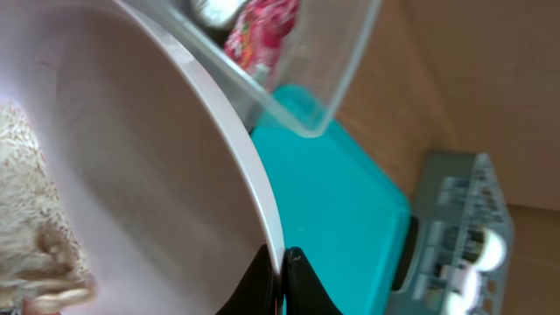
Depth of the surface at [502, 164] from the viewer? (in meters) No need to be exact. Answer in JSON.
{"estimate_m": 0.80}

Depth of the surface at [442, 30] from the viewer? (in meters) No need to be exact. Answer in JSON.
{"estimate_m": 0.53}

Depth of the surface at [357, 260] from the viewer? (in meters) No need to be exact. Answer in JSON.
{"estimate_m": 0.46}

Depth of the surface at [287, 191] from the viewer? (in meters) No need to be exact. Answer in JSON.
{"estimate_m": 0.34}

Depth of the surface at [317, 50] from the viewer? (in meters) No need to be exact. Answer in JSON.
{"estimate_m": 0.29}

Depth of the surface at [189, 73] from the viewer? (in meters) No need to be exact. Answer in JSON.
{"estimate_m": 0.08}

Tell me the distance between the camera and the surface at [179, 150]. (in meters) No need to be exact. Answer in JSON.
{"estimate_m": 0.11}

